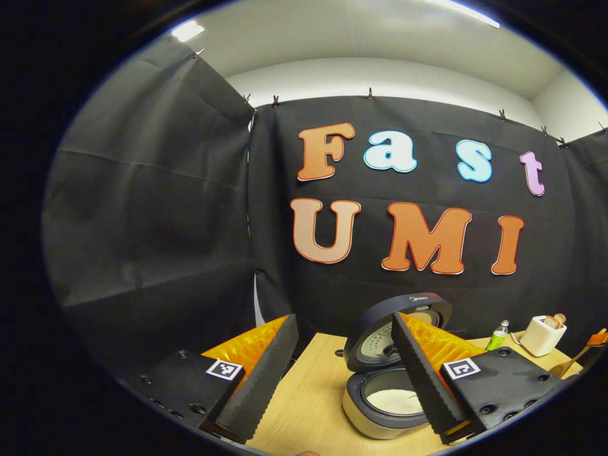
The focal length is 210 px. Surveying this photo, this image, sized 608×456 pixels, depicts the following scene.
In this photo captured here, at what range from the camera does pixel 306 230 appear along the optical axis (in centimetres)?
94.1

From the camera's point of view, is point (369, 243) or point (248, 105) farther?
point (248, 105)

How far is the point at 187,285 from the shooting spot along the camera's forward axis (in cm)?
62.9

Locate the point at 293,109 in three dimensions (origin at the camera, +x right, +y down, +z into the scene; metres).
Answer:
(-0.094, -0.753, 0.969)

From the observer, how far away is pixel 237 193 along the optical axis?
3.185ft

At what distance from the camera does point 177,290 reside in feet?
1.902

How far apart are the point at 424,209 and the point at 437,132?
445 mm

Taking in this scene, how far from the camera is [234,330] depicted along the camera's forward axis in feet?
2.798

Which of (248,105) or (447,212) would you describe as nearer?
(447,212)

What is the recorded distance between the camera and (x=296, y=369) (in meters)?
0.543

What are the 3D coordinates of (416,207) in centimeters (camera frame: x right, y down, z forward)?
(45.3, -9.9, 73.0)

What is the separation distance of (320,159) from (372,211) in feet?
1.223

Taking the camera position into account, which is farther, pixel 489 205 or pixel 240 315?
pixel 240 315

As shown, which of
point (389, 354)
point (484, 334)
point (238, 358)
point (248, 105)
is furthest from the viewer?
point (248, 105)

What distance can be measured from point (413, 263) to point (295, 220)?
580mm

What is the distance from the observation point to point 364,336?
11.70 inches

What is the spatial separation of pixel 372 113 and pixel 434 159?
1.328ft

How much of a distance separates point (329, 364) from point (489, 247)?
0.859m

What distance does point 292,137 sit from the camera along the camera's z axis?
0.962 m

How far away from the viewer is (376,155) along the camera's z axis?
0.806 metres

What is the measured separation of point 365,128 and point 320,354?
3.730ft

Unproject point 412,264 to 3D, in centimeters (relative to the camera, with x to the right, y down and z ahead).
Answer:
(44.4, 17.4, 73.9)

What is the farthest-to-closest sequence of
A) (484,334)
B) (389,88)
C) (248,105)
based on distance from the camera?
(248,105), (389,88), (484,334)
